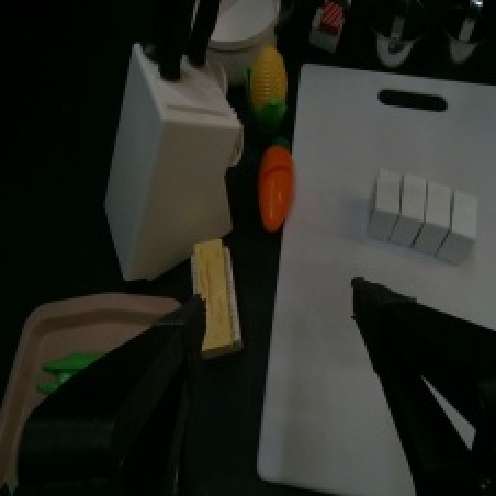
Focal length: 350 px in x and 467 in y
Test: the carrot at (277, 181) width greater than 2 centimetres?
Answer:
yes
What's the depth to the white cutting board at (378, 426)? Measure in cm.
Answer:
27.2 centimetres
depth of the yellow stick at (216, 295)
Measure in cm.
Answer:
28.2 centimetres
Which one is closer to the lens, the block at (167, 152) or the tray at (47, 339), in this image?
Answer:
the block
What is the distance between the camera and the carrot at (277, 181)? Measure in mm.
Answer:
328 millimetres
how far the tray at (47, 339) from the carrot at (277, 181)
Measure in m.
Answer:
0.230 metres
